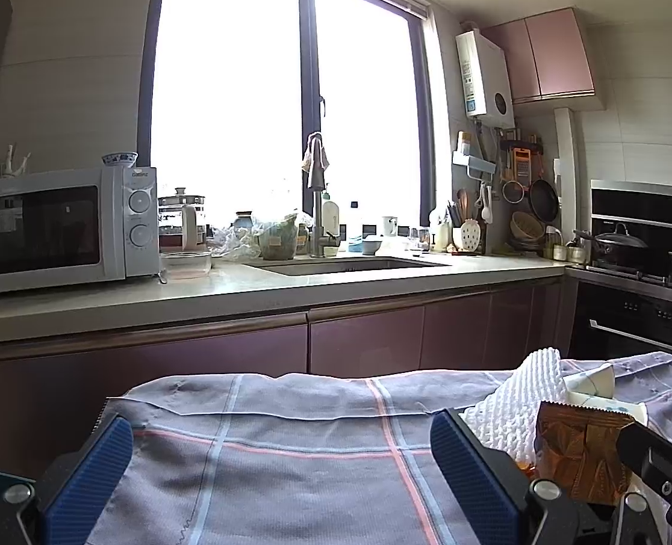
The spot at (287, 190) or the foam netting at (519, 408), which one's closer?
For the foam netting at (519, 408) versus the spot at (287, 190), closer to the camera is the foam netting at (519, 408).
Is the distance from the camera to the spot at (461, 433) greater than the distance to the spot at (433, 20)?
No
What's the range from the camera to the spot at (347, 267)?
Seen from the camera, the spot at (347, 267) lies at a depth of 132.3 centimeters.
